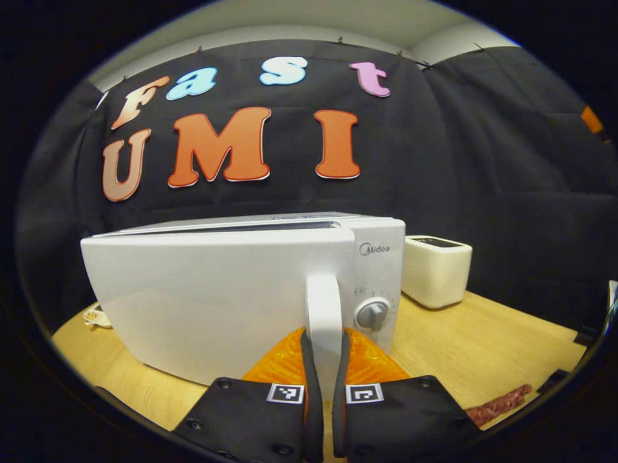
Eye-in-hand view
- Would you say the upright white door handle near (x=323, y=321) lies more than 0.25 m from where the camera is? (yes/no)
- No.
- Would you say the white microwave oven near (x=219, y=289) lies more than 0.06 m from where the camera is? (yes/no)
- Yes.
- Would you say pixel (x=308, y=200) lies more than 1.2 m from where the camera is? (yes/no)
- No.
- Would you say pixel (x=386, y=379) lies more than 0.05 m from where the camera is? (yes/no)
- Yes.
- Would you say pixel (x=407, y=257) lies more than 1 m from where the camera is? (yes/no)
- No.
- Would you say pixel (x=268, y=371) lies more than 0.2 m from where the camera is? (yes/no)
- No.
